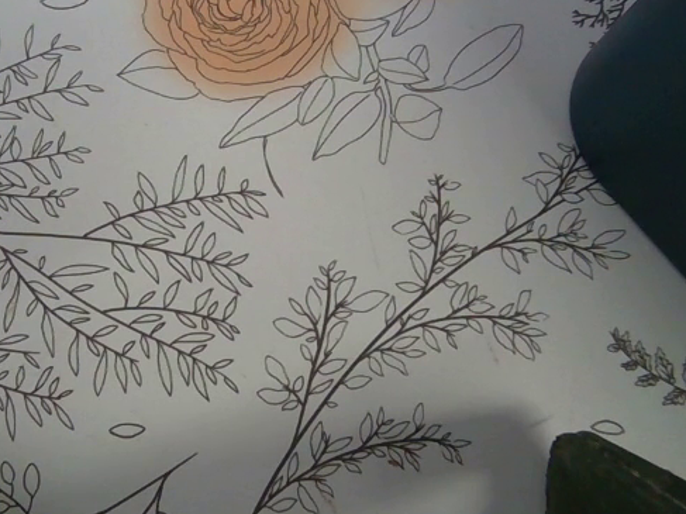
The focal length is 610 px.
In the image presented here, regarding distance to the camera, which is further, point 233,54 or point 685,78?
point 233,54

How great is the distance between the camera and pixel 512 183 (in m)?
0.117

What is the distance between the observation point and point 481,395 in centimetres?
10.7

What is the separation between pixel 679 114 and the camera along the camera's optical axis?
0.099 m

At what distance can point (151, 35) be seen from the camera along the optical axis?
11.5 cm

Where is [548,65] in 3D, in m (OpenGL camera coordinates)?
(0.039, 0.037, -0.124)

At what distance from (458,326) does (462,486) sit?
0.086ft

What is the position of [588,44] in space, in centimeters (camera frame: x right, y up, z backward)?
(4.7, 4.2, -12.7)

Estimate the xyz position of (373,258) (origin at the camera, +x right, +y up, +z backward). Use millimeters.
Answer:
(5, 0, -110)

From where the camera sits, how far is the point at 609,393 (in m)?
0.110

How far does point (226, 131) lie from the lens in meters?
0.112

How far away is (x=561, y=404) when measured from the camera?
0.108 m

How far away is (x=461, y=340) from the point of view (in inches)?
4.28

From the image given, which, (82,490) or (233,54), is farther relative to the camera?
(233,54)

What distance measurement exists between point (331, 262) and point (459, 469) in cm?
4.0

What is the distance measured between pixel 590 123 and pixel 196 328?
79 mm

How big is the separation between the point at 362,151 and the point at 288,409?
48mm

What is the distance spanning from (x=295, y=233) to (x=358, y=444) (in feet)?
0.123

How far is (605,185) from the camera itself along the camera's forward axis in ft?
0.390

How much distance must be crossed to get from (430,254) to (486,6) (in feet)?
0.174
